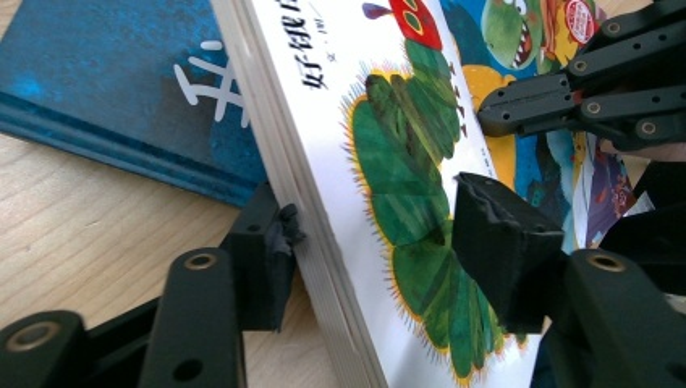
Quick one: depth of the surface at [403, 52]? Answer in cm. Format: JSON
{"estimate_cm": 14.2}
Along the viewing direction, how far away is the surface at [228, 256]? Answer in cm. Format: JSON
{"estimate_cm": 7.3}
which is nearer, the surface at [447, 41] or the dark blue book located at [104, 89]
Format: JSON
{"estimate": "dark blue book located at [104, 89]"}
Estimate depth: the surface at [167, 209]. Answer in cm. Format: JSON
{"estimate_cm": 14.3}
